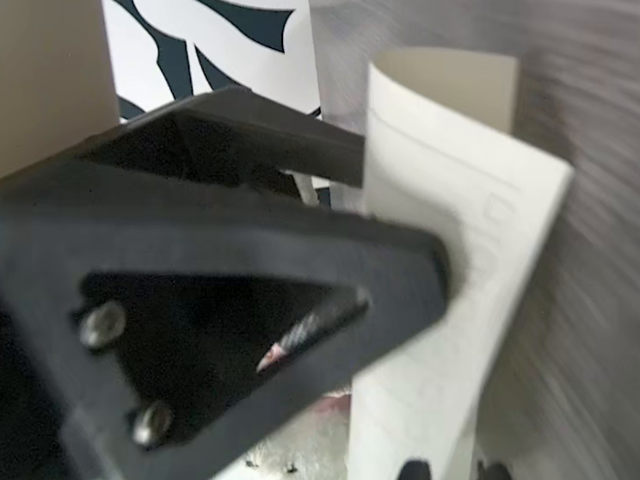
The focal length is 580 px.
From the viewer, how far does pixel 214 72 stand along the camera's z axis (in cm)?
62.8

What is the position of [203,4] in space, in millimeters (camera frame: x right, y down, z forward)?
(-110, -220, 600)

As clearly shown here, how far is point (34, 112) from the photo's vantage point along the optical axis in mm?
136

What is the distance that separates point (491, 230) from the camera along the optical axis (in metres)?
0.09

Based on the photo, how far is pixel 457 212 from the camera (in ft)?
0.31

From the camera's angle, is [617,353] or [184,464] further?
[184,464]

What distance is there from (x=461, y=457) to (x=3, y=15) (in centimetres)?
11.8

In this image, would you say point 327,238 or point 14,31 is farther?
point 14,31

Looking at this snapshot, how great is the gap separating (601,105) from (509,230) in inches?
0.99

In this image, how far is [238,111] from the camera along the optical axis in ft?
0.52

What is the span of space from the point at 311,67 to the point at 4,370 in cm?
53.8

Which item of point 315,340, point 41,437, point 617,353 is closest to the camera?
point 617,353

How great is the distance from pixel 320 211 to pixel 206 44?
55.5 centimetres

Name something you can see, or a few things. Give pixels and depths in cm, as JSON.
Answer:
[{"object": "receipt", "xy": [461, 212], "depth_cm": 9.4}]

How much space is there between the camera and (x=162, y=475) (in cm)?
12.8

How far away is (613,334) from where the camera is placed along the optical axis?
0.264ft

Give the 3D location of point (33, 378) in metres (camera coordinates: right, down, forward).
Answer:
(-0.053, 0.024, 0.137)

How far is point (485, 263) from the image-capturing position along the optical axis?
0.309 ft
